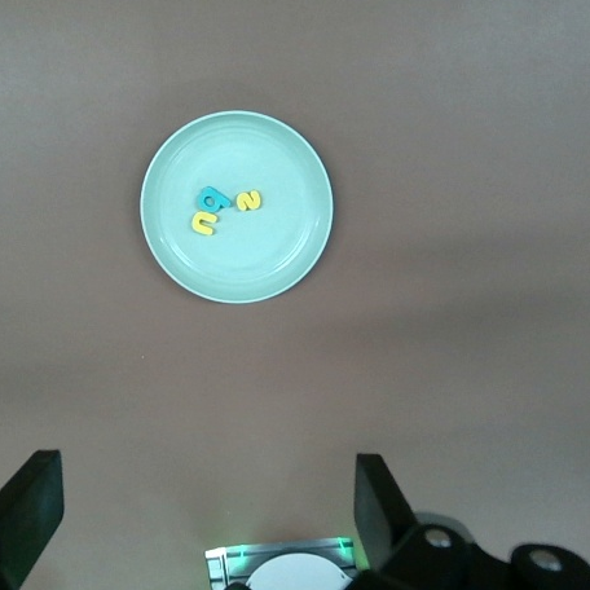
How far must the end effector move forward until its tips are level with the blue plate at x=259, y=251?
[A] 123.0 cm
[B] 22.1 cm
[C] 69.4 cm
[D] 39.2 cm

D

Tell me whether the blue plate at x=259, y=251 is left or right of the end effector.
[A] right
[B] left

A

